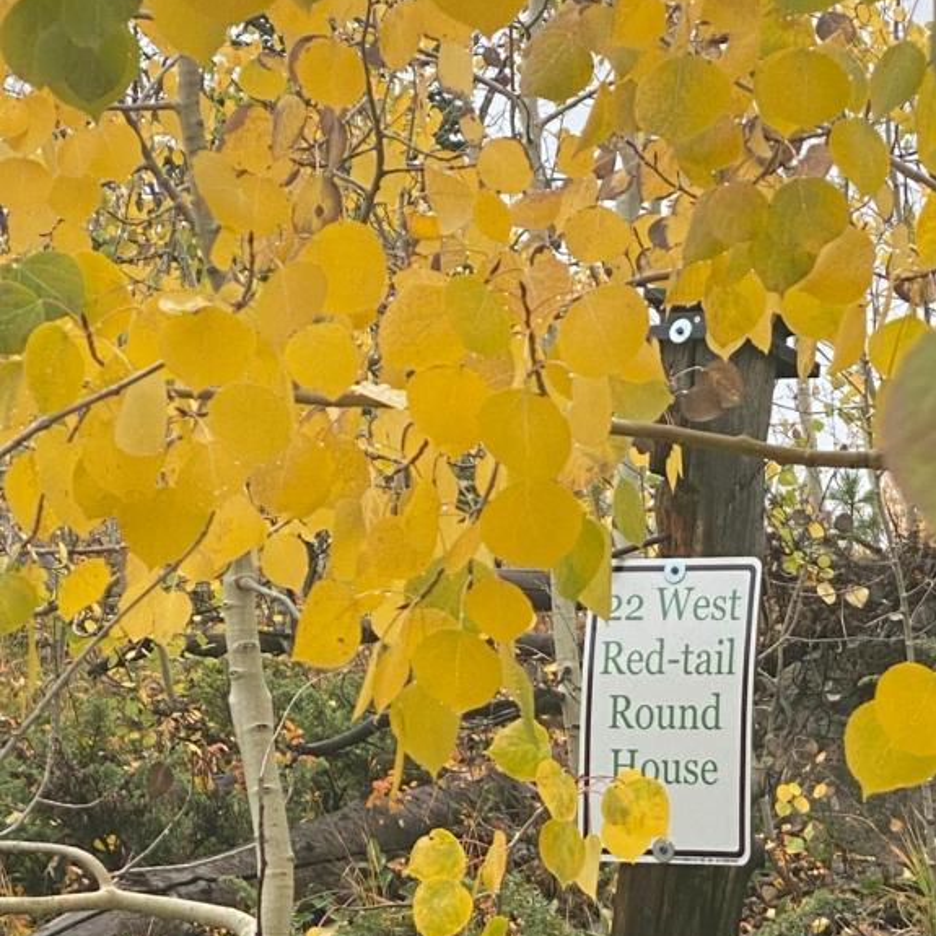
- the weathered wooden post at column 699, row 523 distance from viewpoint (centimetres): 338.4
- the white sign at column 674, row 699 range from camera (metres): 3.306
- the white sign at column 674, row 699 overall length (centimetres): 42.7
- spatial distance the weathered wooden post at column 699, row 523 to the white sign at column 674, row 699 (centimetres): 26.9
